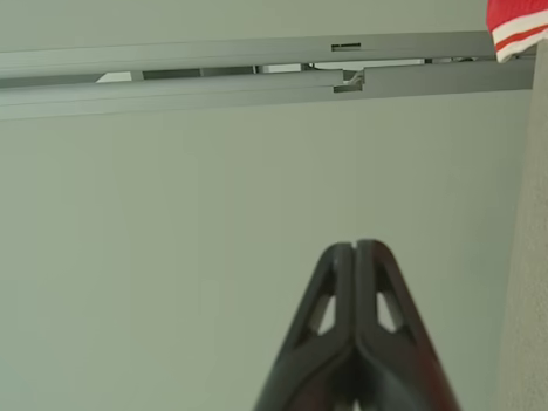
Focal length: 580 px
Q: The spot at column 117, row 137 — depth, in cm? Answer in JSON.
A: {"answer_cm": 70.7}
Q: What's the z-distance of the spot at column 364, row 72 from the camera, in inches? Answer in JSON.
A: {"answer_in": 25.7}
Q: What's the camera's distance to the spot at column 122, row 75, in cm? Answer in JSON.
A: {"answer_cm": 67.7}
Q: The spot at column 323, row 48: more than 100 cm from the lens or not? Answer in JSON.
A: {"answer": false}
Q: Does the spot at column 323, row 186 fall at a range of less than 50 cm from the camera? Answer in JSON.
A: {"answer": false}
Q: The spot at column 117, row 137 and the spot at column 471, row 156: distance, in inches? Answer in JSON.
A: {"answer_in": 16.9}
